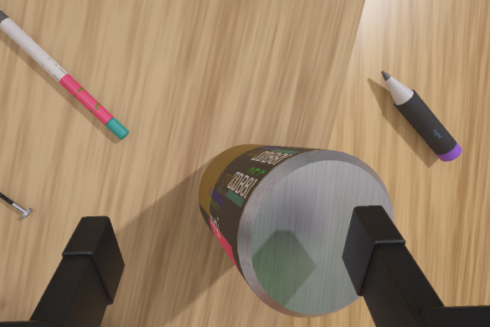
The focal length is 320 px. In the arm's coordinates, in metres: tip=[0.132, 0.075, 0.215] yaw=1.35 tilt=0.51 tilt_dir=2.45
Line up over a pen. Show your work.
Pen: pixel (40, 56)
Where the gripper would land: (189, 187)
Gap right in the image ≈ -0.084 m
Gap up in the image ≈ 0.087 m
Image right, in the arm's axes = (cos(yaw), sin(yaw)) = (cos(1.35), sin(1.35)) = (0.219, 0.976)
Image up, in the arm's axes = (-sin(yaw), cos(yaw)) = (-0.976, 0.219)
Move = gap right × image right + gap up × image up = -0.084 × (0.219, 0.976) + 0.087 × (-0.976, 0.219) = (-0.103, -0.063) m
New position = tip + move = (0.132, 0.075) + (-0.103, -0.063) = (0.029, 0.012) m
Distance to move = √((-0.103)² + (-0.063)²) = 0.121 m
Already lined up (within 0.02 m)? 0.121 ≥ 0.02, so no
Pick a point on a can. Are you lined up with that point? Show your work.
Can: pixel (289, 220)
Where the gripper would land: (189, 187)
Gap right in the image ≈ 0.025 m
Gap up in the image ≈ 0.002 m
Image right, in the arm's axes = (cos(yaw), sin(yaw)) = (cos(1.35), sin(1.35)) = (0.219, 0.976)
Image up, in the arm's axes = (-sin(yaw), cos(yaw)) = (-0.976, 0.219)
Move = gap right × image right + gap up × image up = 0.025 × (0.219, 0.976) + 0.002 × (-0.976, 0.219) = (0.004, 0.025) m
New position = tip + move = (0.132, 0.075) + (0.004, 0.025) = (0.136, 0.100) m
Distance to move = √(0.004² + 0.025²) = 0.025 m
Lined up (within 0.02 m)? 0.025 ≥ 0.02, so no
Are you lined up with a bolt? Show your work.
Bolt: pixel (13, 204)
Where the gripper would land: (189, 187)
Gap right in the image ≈ -0.111 m
Gap up in the image ≈ 0.000 m
Image right, in the arm's axes = (cos(yaw), sin(yaw)) = (cos(1.35), sin(1.35)) = (0.219, 0.976)
Image up, in the arm's axes = (-sin(yaw), cos(yaw)) = (-0.976, 0.219)
Move = gap right × image right + gap up × image up = -0.111 × (0.219, 0.976) + 0.000 × (-0.976, 0.219) = (-0.024, -0.108) m
New position = tip + move = (0.132, 0.075) + (-0.024, -0.108) = (0.108, -0.033) m
Distance to move = √((-0.024)² + (-0.108)²) = 0.111 m
Lined up (within 0.02 m)? 0.111 ≥ 0.02, so no
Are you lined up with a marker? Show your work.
Marker: pixel (422, 120)
Where the gripper would land: (189, 187)
Gap right in the image ≈ 0.185 m
Gap up in the image ≈ 0.040 m
Image right, in the arm's axes = (cos(yaw), sin(yaw)) = (cos(1.35), sin(1.35)) = (0.219, 0.976)
Image up, in the arm's axes = (-sin(yaw), cos(yaw)) = (-0.976, 0.219)
Move = gap right × image right + gap up × image up = 0.185 × (0.219, 0.976) + 0.040 × (-0.976, 0.219) = (0.001, 0.189) m
New position = tip + move = (0.132, 0.075) + (0.001, 0.189) = (0.133, 0.264) m
Distance to move = √(0.001² + 0.189²) = 0.189 m
Lined up (within 0.02 m)? 0.189 ≥ 0.02, so no
